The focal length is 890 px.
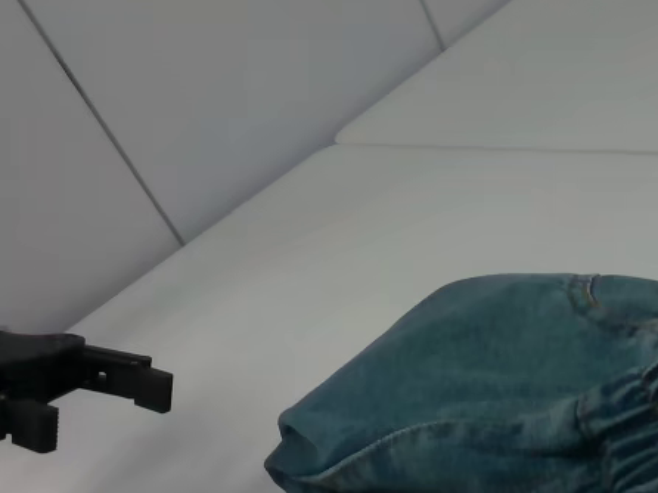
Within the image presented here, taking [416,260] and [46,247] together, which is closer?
[416,260]

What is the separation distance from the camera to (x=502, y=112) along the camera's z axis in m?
0.816

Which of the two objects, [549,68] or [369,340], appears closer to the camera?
[369,340]

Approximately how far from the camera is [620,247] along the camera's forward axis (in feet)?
1.750

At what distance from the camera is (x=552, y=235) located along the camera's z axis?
585 millimetres

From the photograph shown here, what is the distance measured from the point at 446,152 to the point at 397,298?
22.9cm

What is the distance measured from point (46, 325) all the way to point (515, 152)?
0.478 meters

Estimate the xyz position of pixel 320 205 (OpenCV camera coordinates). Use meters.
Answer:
(-0.008, -0.038, 0.843)

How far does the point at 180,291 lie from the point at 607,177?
40.1 cm

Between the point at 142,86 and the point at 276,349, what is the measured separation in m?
0.351

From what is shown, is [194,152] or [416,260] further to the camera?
[194,152]

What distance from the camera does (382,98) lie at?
1022 millimetres

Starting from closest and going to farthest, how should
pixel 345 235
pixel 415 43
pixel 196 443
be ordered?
pixel 196 443 < pixel 345 235 < pixel 415 43

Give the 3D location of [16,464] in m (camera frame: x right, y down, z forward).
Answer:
(-0.238, 0.167, 0.687)

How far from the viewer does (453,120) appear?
86.3cm

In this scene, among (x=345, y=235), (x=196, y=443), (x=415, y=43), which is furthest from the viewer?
(x=415, y=43)

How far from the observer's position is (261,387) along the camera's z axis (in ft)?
1.980

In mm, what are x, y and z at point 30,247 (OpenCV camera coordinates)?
(-280, 1, 851)

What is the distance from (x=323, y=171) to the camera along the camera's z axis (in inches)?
36.30

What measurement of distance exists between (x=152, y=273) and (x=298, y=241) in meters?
0.192

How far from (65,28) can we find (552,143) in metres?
0.440

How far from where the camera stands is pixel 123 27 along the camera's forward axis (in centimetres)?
84.4

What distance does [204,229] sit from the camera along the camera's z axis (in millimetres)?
941
